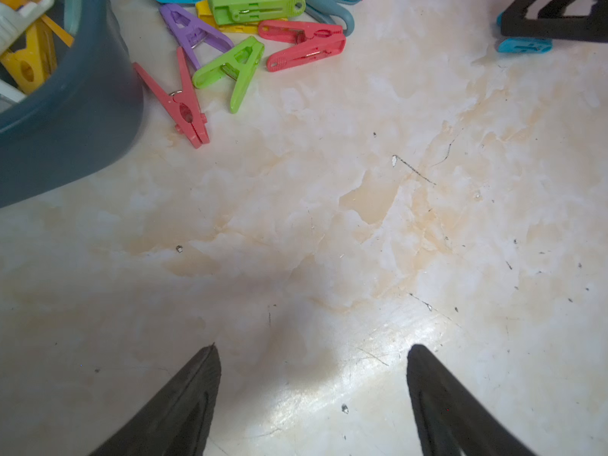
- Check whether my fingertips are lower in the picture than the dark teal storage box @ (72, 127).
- Yes.
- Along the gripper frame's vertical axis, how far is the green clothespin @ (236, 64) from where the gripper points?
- Up 10 centimetres.
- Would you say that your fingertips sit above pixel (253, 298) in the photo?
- No.
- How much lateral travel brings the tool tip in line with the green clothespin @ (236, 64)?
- Left 4 centimetres.
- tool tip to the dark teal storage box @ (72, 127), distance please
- About 12 centimetres.
